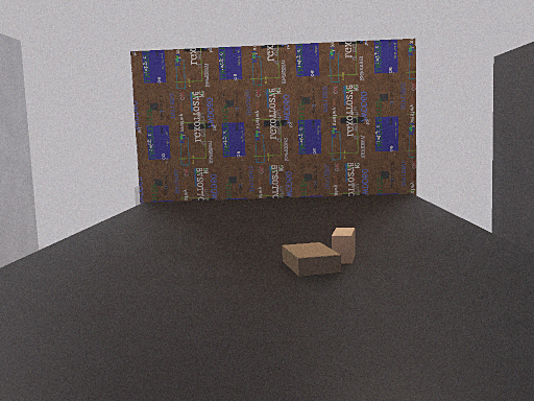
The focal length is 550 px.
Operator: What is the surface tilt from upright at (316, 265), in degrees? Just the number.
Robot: 0
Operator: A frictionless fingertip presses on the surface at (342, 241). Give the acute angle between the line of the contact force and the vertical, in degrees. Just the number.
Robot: 89
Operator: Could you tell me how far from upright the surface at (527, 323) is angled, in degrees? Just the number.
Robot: 90
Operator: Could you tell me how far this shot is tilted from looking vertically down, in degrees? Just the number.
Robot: 83
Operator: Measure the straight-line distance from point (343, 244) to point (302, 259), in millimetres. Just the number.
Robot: 85
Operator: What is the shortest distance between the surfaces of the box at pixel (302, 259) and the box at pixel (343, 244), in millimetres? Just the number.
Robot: 5
